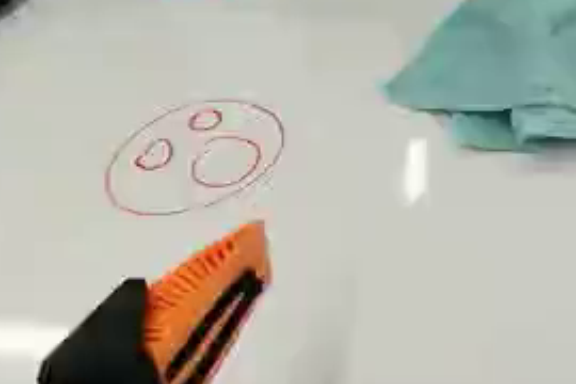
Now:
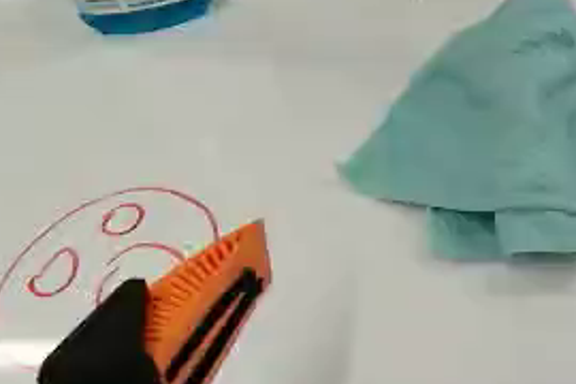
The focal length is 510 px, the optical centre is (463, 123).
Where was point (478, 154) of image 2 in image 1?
[497, 71]
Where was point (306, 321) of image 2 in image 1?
[359, 186]
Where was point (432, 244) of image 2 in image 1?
[457, 137]
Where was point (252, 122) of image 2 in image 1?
[305, 55]
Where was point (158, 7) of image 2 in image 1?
out of view
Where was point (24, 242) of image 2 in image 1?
[126, 133]
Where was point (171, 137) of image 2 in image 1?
[238, 65]
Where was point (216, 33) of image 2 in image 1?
out of view
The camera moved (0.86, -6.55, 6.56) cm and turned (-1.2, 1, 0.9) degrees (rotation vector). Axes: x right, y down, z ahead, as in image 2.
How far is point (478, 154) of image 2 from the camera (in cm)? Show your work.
In image 1: (497, 71)
Lens distortion: small
With the camera's turn undone = (497, 71) rotated by (1.2, -1, -0.9) degrees = (487, 60)
Disparity in y = 60 - 154 = -94 px
Pixels from centre = 60 - 123 = -63 px
Depth = (focal length * move down - pixels from centre * move ahead) / disparity = (510 * (-6.55) - (-63) * 6.56) / (-94) = (-3340.5 - (-413.28)) / (-94) = -2927.22 / (-94) = 31.1 cm
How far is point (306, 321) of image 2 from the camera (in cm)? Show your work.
In image 1: (359, 186)
Lens distortion: small
With the camera's turn undone = (359, 186) rotated by (1.2, -1, -0.9) degrees = (351, 177)
Disparity in y = 177 - 321 = -144 px
Pixels from centre = 177 - 123 = 54 px
Depth = (focal length * move down - pixels from centre * move ahead) / disparity = (510 * (-6.55) - 54 * 6.56) / (-144) = (-3340.5 - 354.24) / (-144) = -3694.74 / (-144) = 25.7 cm
